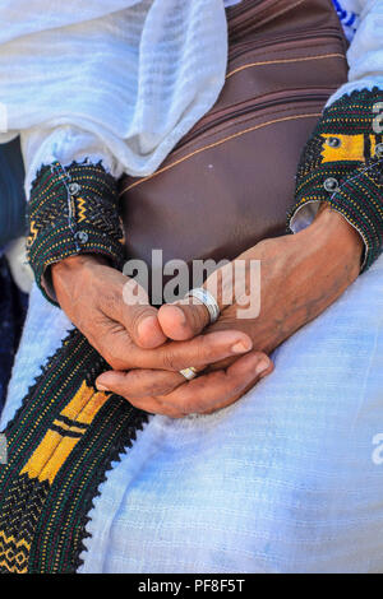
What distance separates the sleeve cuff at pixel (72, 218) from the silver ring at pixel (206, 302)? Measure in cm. 12
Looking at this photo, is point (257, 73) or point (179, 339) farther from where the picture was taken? point (257, 73)
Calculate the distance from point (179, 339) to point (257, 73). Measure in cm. 21
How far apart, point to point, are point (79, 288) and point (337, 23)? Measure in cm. 26
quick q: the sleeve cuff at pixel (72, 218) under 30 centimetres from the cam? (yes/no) no
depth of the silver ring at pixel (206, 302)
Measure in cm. 63
